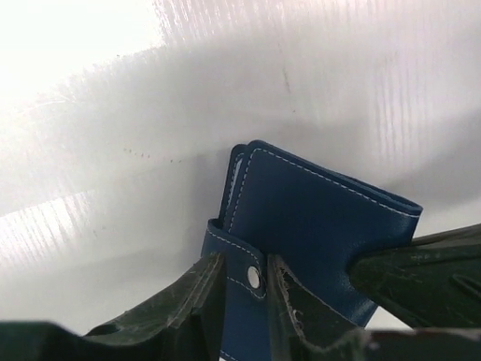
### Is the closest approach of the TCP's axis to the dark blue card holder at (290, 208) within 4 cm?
yes

